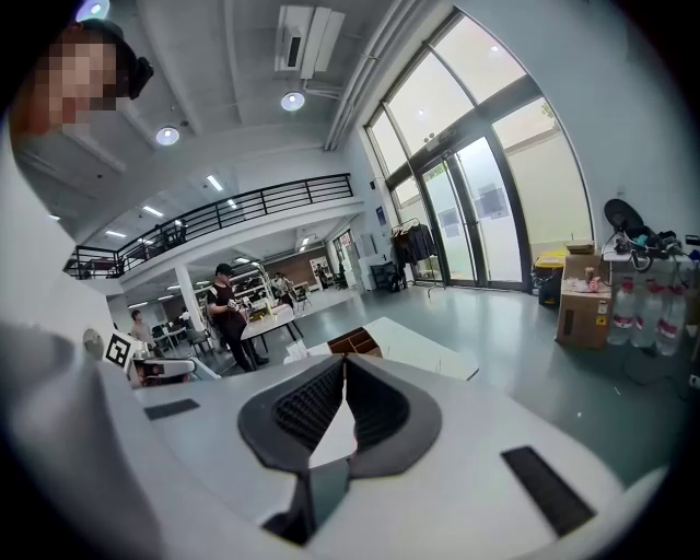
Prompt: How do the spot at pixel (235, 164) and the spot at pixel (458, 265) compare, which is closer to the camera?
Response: The spot at pixel (458, 265).

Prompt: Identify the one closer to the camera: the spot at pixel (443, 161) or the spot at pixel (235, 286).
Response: The spot at pixel (443, 161).

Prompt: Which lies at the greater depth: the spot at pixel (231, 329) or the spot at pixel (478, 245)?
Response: The spot at pixel (478, 245).

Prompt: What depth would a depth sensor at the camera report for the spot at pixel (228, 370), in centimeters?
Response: 229 centimeters.

